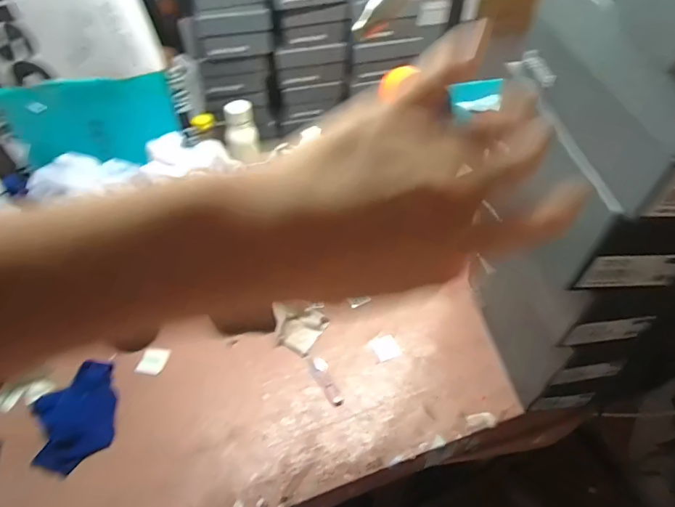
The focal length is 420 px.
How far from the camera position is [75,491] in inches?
24.96

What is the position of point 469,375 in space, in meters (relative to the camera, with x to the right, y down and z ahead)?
(0.240, 0.222, 0.766)

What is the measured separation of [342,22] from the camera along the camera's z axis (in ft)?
3.47

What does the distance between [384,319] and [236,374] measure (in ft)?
1.03

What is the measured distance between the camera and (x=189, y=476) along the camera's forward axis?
65.2 centimetres

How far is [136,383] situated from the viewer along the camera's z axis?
74.3 cm

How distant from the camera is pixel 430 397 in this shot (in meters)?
0.74

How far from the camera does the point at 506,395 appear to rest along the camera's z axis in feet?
2.42

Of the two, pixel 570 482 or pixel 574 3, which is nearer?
pixel 574 3

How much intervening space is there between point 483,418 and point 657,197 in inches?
19.16

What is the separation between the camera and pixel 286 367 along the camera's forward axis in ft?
2.52

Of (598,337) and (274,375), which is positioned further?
(274,375)

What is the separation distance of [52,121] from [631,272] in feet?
3.40

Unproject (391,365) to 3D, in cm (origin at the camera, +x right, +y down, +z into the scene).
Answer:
(10.0, 20.6, 77.3)

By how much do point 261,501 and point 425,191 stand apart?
62.6cm

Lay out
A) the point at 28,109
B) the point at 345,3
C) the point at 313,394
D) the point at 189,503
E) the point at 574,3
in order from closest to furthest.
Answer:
the point at 574,3
the point at 189,503
the point at 313,394
the point at 28,109
the point at 345,3

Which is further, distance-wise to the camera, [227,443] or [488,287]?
[488,287]

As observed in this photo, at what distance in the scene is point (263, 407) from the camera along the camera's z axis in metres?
0.72

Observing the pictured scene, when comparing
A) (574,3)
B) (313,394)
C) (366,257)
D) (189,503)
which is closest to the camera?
(366,257)

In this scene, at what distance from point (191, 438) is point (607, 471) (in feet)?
3.18

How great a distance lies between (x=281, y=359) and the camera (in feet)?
2.56

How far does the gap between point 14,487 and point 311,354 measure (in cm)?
48.3

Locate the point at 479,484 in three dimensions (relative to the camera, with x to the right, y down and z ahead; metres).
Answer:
(0.381, 0.618, 1.127)
